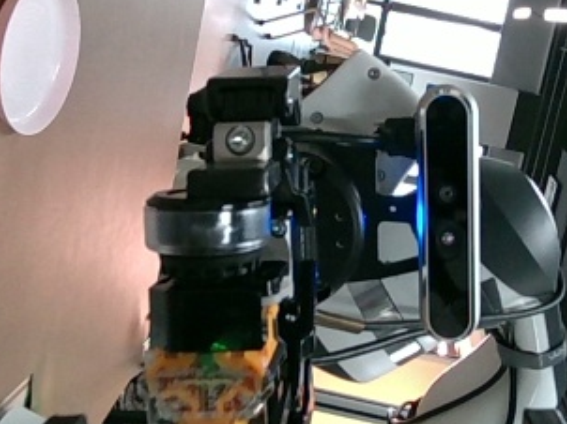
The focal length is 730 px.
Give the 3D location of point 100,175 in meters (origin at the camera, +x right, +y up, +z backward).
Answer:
(-0.276, 0.058, -1.140)

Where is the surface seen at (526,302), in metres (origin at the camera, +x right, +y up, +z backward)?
(0.151, -0.056, -0.445)

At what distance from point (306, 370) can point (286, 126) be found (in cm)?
9.0

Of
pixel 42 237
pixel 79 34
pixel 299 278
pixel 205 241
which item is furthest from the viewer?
pixel 42 237

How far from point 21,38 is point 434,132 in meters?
0.60

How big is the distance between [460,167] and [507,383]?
32.1 cm

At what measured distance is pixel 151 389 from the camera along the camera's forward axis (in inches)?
8.39

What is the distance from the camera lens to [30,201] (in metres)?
0.93

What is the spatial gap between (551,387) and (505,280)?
19.6 centimetres

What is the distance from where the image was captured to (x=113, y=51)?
3.517 ft

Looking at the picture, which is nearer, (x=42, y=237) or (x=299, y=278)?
(x=299, y=278)

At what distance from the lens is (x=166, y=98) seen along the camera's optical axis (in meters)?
1.37

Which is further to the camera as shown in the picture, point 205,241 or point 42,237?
point 42,237

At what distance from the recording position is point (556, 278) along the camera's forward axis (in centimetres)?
44.9

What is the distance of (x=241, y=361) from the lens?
0.20 m

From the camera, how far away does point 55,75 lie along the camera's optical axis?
88.5 cm

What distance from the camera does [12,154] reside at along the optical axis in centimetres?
85.3

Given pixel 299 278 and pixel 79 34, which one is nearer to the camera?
pixel 299 278

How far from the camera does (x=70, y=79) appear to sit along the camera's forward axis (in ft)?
3.01

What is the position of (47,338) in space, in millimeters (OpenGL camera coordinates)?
(-330, -177, -1085)

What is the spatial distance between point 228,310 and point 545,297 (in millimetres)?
310

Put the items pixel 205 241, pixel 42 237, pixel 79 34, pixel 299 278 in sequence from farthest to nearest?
pixel 42 237, pixel 79 34, pixel 299 278, pixel 205 241

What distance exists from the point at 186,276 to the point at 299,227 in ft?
0.19
